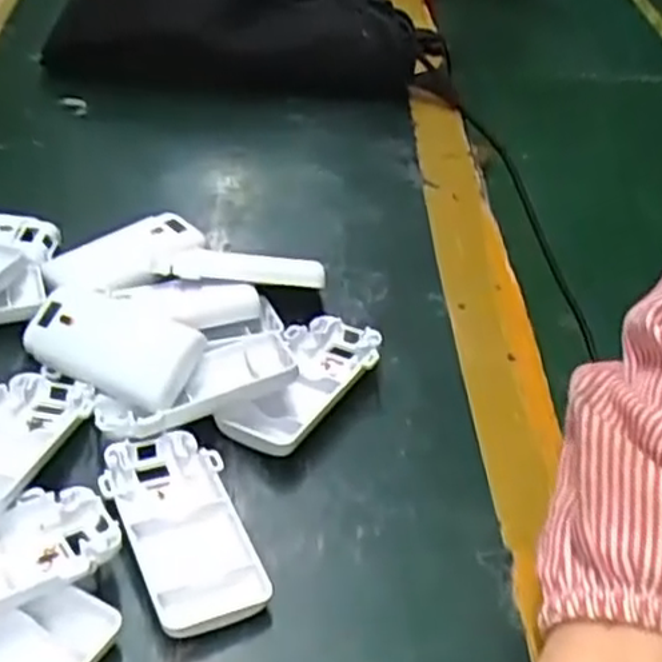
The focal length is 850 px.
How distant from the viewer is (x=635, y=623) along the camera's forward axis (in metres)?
0.28

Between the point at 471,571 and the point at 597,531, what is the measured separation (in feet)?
0.27

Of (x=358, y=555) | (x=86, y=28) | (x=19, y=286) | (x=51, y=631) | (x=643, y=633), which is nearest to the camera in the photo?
(x=643, y=633)

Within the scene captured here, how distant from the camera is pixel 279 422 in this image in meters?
0.40

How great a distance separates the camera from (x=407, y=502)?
1.260 feet

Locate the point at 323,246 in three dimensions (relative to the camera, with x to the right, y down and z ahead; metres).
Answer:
(-0.005, -0.052, 0.527)

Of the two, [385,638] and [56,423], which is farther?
[56,423]

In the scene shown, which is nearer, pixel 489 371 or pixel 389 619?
pixel 389 619

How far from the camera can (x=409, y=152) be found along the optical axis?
0.63 meters

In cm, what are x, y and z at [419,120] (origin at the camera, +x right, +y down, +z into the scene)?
(6.8, -16.2, 66.0)

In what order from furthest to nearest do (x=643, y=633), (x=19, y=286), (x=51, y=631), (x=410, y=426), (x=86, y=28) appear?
(x=86, y=28) > (x=19, y=286) > (x=410, y=426) > (x=51, y=631) > (x=643, y=633)

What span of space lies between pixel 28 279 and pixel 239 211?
15.1 cm

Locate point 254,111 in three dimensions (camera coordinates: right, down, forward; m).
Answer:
(-0.058, -0.167, 0.649)

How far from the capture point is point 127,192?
0.60 m

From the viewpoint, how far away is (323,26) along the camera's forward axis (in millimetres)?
679

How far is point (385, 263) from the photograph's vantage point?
518 millimetres

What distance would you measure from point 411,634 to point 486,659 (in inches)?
1.18

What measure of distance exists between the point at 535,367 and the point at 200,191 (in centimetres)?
26.1

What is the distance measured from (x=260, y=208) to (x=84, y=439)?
8.79 inches

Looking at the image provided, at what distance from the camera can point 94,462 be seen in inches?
15.54

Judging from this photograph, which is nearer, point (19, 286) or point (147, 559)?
point (147, 559)

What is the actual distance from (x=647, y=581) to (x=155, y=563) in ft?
0.60

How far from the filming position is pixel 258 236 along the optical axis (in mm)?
526
